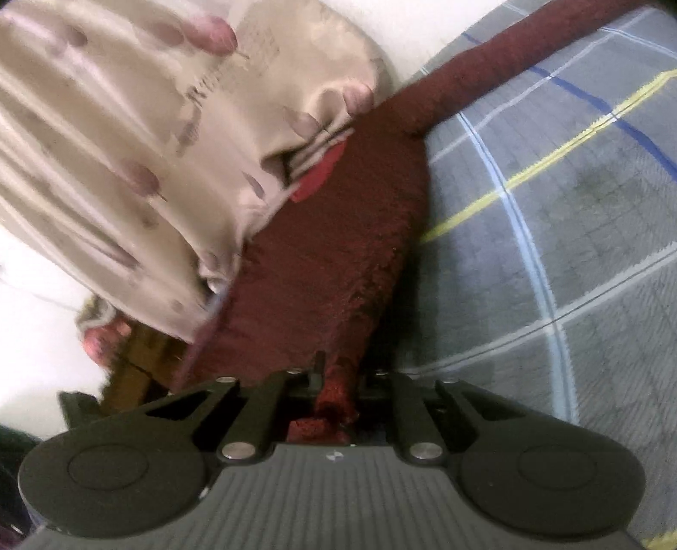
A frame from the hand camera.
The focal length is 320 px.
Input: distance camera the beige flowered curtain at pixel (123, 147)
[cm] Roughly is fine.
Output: 61 centimeters
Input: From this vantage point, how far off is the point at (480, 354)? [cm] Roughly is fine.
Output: 15 centimeters
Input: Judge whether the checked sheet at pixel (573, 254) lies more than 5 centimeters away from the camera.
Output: Yep
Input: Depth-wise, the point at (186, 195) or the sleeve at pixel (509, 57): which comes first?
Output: The sleeve at pixel (509, 57)
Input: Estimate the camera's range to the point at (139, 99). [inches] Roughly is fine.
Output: 23 inches
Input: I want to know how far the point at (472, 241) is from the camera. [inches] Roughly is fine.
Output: 8 inches
